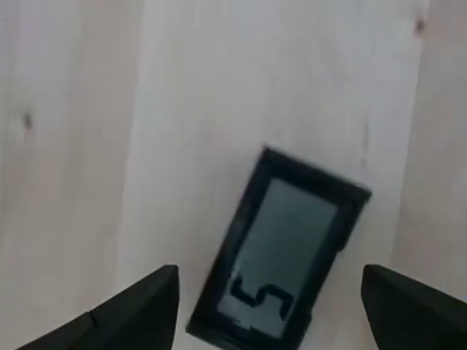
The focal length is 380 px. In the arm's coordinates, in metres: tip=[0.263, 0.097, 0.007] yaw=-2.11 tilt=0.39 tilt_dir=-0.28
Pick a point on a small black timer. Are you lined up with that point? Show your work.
Small black timer: at (278, 260)
Spot straight below the gripper: (269, 275)
Error right in the picture: about 0.003 m
Error up in the picture: about 0.004 m
Picture right, in the arm's axes = (cos(yaw), sin(yaw)) = (cos(-2.11), sin(-2.11)) = (-0.513, -0.858)
Picture up, in the arm's axes = (-sin(yaw), cos(yaw)) = (0.858, -0.513)
Move = error right * picture right + error up * picture up = 0.003 * (-0.513, -0.858) + 0.004 * (0.858, -0.513) = (0.002, -0.005) m
Goal = tip + move = (0.263, 0.097) + (0.002, -0.005) = (0.265, 0.092) m
Distance to move = sqrt(0.002^2 + (-0.005)^2) = 0.005 m
Lined up (within 0.02 m)? 0.005 < 0.02, so yes
